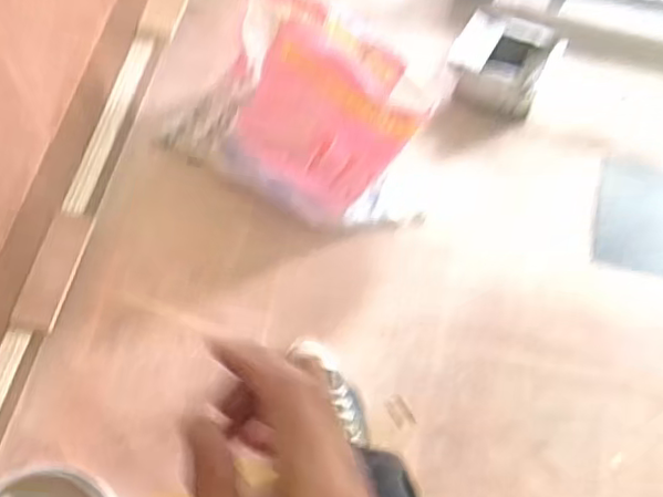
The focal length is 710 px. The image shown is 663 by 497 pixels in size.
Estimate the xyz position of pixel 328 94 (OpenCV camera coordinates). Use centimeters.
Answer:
(-0.6, -20.9, 97.9)

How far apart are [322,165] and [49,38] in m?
0.398

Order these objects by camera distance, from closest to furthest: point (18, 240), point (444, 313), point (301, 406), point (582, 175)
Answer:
point (301, 406) < point (18, 240) < point (444, 313) < point (582, 175)

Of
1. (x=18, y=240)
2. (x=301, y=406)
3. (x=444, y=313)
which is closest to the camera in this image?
(x=301, y=406)

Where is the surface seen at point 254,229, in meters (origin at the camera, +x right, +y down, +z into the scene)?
(-0.120, -0.028, 1.093)

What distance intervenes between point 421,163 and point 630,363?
1.403ft

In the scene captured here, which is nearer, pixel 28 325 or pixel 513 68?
pixel 28 325

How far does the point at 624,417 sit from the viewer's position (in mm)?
1007

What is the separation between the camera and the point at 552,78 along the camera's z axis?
121.2 cm

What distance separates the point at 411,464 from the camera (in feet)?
3.187

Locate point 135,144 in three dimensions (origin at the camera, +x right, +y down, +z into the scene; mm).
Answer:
(-321, -169, 1155)

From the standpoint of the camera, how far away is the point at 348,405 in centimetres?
94.3

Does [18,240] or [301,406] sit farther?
[18,240]

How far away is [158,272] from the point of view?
1057 mm

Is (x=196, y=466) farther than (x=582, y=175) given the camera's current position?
No

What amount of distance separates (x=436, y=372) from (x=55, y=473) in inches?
21.05

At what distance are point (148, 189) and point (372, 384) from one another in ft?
1.496

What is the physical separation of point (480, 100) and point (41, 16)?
2.250ft

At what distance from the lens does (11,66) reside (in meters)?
0.846

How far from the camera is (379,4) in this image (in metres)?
1.324

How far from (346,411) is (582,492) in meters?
0.333

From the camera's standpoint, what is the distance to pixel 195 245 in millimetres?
1079

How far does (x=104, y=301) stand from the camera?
1028 millimetres
